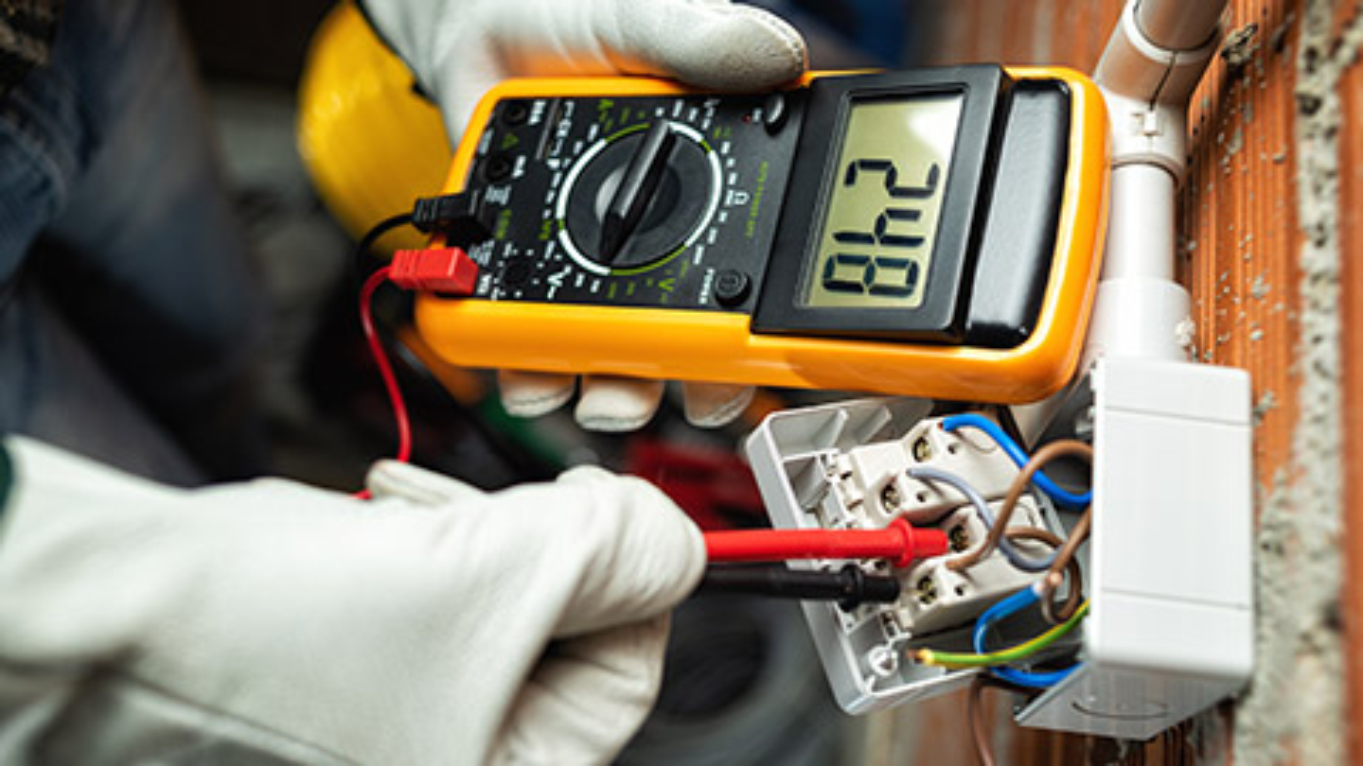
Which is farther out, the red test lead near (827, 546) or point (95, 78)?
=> point (95, 78)
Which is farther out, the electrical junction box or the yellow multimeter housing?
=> yellow multimeter housing
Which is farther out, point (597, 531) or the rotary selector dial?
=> rotary selector dial
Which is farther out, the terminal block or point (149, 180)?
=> point (149, 180)
